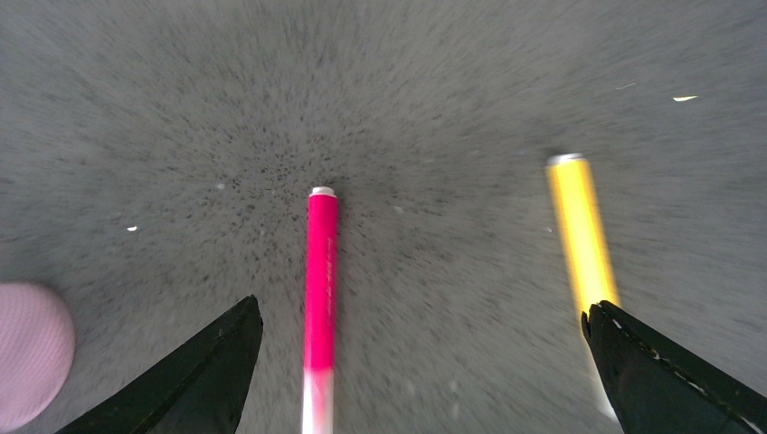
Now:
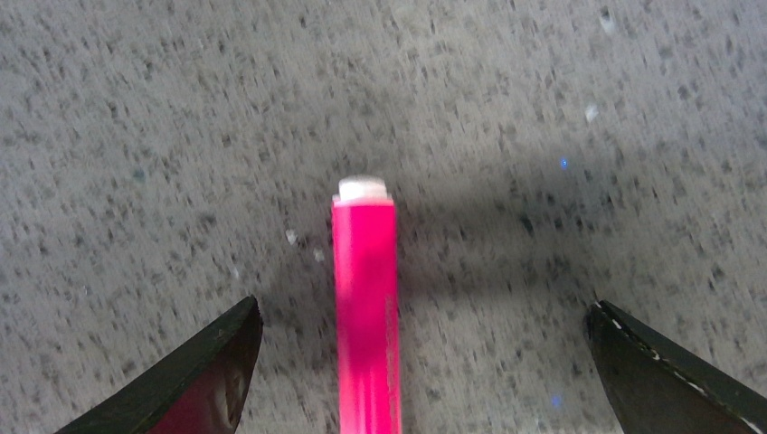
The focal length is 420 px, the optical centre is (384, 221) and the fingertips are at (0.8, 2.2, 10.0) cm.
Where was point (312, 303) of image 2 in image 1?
[297, 245]
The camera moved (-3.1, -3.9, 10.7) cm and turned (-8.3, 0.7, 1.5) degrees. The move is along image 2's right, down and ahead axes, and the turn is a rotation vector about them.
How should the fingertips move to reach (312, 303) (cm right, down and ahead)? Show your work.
In image 1: (297, 245)
Lens distortion: small
Without the rotation = (297, 245) rotated by (8.3, -0.7, -1.5) degrees = (291, 186)
Disparity in y = 186 - 303 = -117 px
Pixels from centre = 186 - 221 = -35 px
Depth = (focal length × move down - pixels from centre × move ahead) / disparity = (420 × (-3.9) - (-35) × 10.7) / (-117) = (-1638 - (-374.5)) / (-117) = -1263.5 / (-117) = 10.8 cm
Right of the camera = (x - centre x) × depth / focal length = (312 - 384) × 10.8 / 420 = -1.9 cm
Down from the camera = (y - centre y) × depth / focal length = (303 - 221) × 10.8 / 420 = 2.1 cm
From the fingertips = (right, down, depth) - fingertips = (-1.9, 2.1, 10.8) - (0.8, 2.2, 10.0) = (-2.7, -0.1, 0.8) cm
Would closing now pinch that exact spot? maybe
